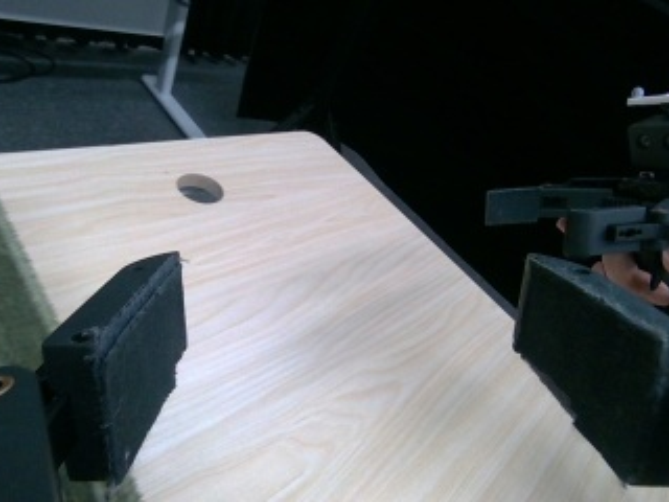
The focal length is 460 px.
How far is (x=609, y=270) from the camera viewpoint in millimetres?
310

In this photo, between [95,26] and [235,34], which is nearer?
[95,26]

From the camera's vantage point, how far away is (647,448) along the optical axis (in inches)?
2.71

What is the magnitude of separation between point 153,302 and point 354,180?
1.867 feet

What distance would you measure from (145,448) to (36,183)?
26.1cm

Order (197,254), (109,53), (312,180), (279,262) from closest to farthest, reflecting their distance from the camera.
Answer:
1. (197,254)
2. (279,262)
3. (312,180)
4. (109,53)

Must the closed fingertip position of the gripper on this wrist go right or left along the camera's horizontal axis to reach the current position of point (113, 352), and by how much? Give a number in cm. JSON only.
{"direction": "left", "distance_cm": 3.1}

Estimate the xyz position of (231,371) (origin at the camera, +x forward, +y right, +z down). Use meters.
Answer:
(0.340, -0.078, 0.091)

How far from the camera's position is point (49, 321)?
0.182 meters

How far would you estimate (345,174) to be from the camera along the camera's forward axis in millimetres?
628

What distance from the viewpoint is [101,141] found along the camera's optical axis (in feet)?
4.931

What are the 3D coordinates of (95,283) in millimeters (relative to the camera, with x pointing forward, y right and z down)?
(343, -186, 25)

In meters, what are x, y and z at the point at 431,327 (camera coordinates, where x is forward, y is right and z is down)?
(0.475, 0.100, 0.079)

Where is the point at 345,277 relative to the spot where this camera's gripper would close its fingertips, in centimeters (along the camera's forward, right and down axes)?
(35.9, 0.8, 2.0)

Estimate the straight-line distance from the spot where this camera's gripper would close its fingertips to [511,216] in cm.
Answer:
24.3

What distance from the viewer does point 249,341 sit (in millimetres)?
367

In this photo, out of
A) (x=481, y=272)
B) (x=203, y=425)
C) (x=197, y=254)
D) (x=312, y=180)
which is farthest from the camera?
(x=481, y=272)

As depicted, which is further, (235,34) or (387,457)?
(235,34)

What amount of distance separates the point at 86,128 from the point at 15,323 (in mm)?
1516

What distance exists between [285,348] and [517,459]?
22.3 centimetres

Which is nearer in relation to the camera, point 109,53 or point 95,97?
point 95,97

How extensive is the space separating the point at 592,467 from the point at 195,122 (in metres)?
1.774

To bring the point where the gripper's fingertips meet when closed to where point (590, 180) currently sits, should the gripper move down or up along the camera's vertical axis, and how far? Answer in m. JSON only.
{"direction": "up", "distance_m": 0.057}

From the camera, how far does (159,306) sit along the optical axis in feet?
0.230

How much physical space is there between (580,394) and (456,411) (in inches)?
13.88

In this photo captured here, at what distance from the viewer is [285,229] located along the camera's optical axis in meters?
0.489

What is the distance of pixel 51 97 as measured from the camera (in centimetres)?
155.7
